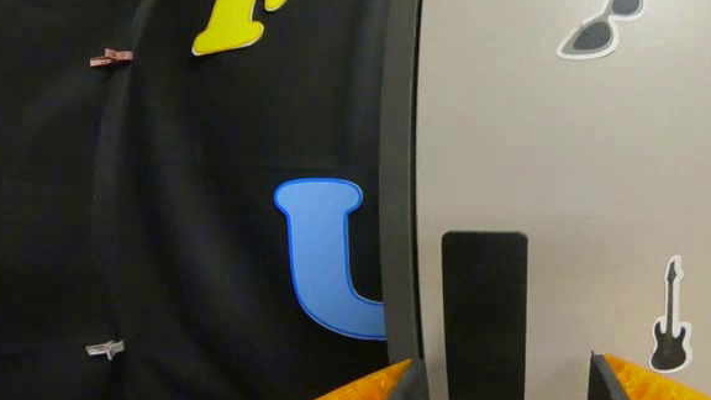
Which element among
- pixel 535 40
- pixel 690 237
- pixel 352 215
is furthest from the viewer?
pixel 352 215

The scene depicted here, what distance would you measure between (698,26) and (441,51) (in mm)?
116

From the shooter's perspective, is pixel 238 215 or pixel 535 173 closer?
pixel 535 173

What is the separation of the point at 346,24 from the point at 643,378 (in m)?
0.69

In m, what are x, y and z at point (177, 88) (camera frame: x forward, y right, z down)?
(0.757, -0.391, -0.246)

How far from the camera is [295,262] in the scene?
653mm

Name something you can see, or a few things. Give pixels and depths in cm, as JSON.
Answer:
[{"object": "closed cabinet door", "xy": [681, 175], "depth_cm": 11.7}, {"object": "dark handle", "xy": [485, 354], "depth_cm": 14.6}]

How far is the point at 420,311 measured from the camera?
0.16 m

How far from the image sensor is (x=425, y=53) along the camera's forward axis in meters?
0.16

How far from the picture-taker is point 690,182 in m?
0.12

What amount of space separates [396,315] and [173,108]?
764mm

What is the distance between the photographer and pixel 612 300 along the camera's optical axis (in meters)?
0.13

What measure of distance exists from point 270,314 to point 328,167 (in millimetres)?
302

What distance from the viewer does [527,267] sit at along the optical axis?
0.14 metres

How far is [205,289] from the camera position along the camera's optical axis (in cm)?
71.8

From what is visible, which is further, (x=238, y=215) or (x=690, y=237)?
(x=238, y=215)

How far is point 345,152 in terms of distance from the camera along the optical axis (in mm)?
624

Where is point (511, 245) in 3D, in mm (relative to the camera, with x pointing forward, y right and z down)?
(143, 58, 20)
